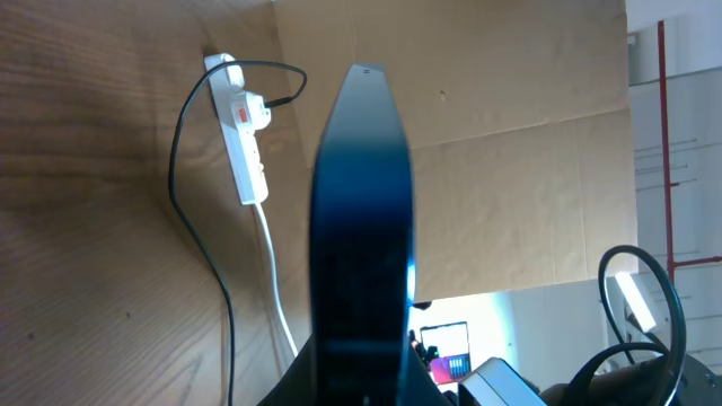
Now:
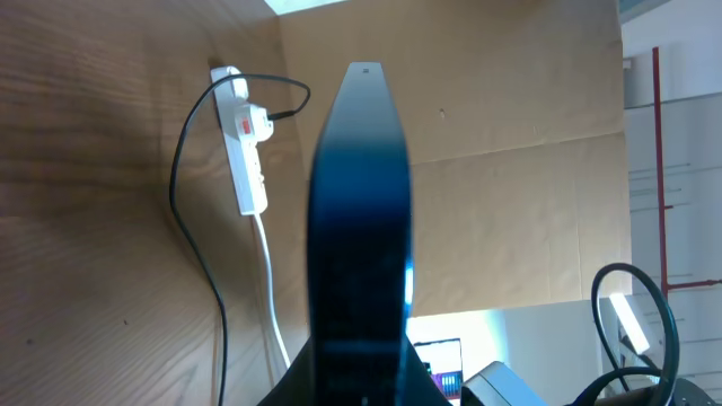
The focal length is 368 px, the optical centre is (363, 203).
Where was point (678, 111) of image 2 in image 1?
[683, 85]
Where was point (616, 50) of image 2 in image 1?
[620, 25]
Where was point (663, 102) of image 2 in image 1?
[669, 76]
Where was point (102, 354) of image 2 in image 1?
[106, 346]
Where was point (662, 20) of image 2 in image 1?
out of view
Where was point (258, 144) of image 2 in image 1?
[256, 133]
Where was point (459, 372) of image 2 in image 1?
[466, 355]
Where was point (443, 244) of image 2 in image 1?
[447, 228]
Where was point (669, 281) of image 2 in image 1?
[675, 259]
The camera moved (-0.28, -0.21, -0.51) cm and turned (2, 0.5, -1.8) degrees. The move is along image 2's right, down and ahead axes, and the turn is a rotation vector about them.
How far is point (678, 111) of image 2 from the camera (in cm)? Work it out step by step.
Match in image 1: (683, 85)
Lens distortion: small
With the camera's turn undone = (683, 85) rotated by (-2, -0.5, 1.8) degrees = (678, 110)
Disparity in y = 110 - 111 = -1 px, too small to triangulate
Depth ~ 287.6 cm
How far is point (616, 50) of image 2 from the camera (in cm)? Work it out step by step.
Match in image 1: (620, 25)
Lens distortion: small
With the camera's turn undone = (620, 25) rotated by (-2, -0.5, 1.8) degrees = (616, 49)
Disparity in y = 49 - 50 = -1 px, too small to triangulate
Depth ~ 83.6 cm
